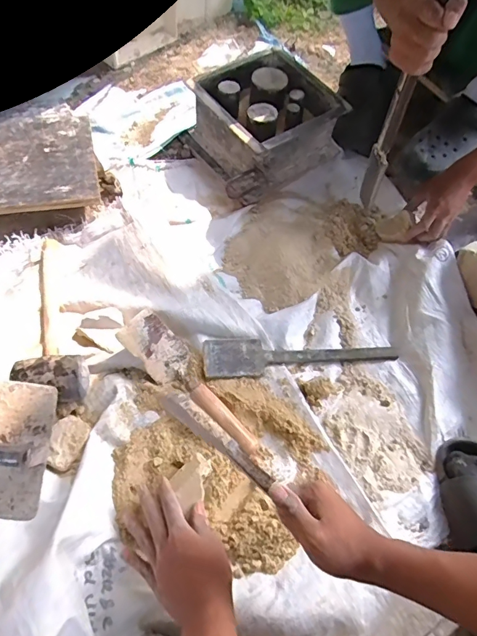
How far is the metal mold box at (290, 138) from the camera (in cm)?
86.7
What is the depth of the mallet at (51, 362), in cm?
65.2
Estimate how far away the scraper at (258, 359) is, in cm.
68.4
